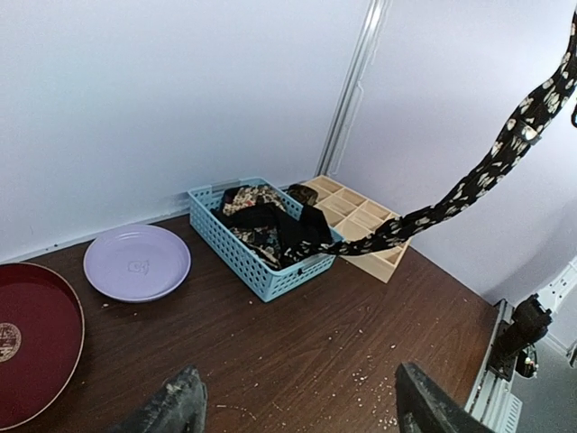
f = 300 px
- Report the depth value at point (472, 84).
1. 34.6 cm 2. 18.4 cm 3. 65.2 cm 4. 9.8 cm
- 3. 65.2 cm
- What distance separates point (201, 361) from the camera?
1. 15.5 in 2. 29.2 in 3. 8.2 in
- 1. 15.5 in
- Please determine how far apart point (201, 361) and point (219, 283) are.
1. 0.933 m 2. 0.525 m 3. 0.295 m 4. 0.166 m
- 4. 0.166 m
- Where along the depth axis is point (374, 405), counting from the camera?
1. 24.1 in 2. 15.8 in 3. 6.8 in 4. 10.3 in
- 2. 15.8 in
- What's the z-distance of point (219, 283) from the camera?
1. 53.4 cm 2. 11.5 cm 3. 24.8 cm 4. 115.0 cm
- 1. 53.4 cm
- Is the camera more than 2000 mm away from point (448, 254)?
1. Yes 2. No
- 2. No
